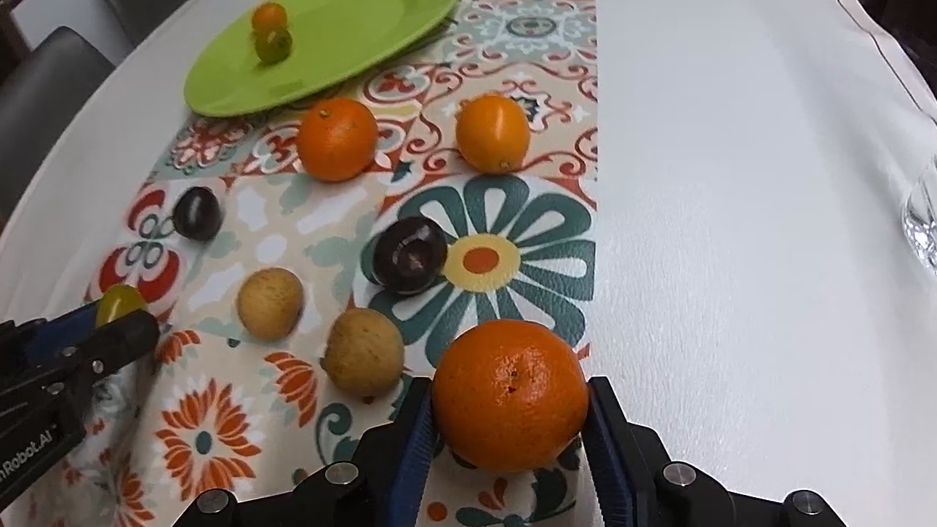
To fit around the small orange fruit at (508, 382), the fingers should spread 0.039m.
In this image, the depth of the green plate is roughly 0.289m.
